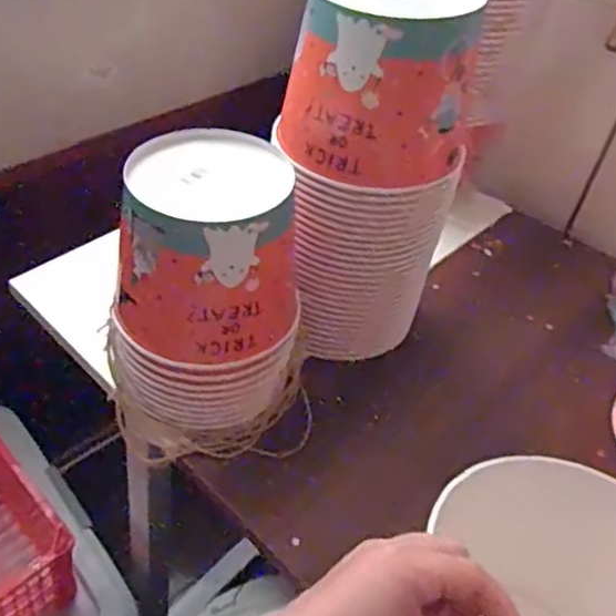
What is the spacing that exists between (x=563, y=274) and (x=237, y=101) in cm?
69.1

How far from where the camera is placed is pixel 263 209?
500mm

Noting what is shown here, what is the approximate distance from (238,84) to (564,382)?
33.40 inches

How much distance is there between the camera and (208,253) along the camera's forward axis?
1.617ft

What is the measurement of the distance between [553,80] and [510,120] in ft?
0.238

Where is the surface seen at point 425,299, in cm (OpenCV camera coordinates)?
(12.6, -1.2, 78.9)

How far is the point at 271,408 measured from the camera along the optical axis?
64.3 cm

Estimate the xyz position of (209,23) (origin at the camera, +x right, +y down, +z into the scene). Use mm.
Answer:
(-176, -514, 1172)

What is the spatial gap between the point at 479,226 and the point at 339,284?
1.175 feet

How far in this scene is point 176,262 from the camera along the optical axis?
1.663 feet

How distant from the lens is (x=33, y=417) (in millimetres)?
1141

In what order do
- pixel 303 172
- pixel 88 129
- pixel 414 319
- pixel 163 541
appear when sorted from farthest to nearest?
pixel 88 129 > pixel 163 541 > pixel 414 319 > pixel 303 172

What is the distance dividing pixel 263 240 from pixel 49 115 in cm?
74.3

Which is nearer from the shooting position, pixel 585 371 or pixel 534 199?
pixel 585 371

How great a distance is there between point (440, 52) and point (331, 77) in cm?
8.1

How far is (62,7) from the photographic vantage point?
3.130 feet

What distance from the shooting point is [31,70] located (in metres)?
0.987

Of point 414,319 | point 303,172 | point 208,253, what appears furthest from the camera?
point 414,319

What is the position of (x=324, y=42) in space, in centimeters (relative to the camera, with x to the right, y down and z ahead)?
(1.2, -20.9, 52.7)

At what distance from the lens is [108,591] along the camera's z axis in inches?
39.65

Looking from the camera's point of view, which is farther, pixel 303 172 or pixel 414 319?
pixel 414 319

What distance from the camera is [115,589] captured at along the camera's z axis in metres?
1.014

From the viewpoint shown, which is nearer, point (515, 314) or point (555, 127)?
point (515, 314)
